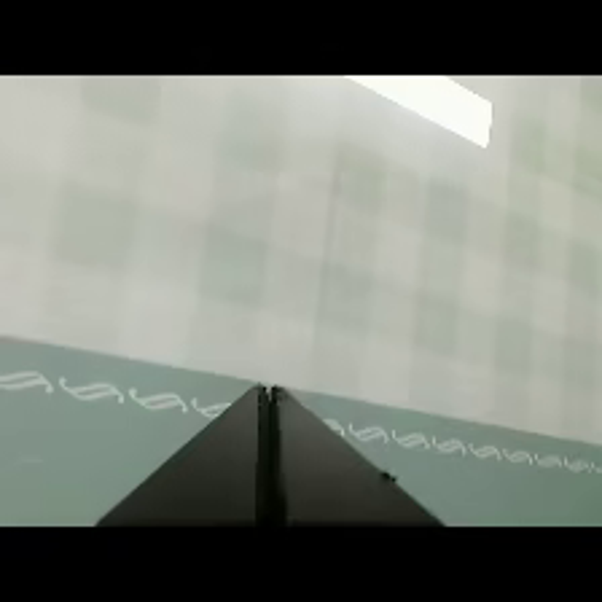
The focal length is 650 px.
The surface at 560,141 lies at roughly 535 millimetres from the camera.
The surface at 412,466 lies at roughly 422 millimetres from the camera.
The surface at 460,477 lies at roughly 444 millimetres from the camera.
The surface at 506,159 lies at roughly 498 millimetres from the camera.
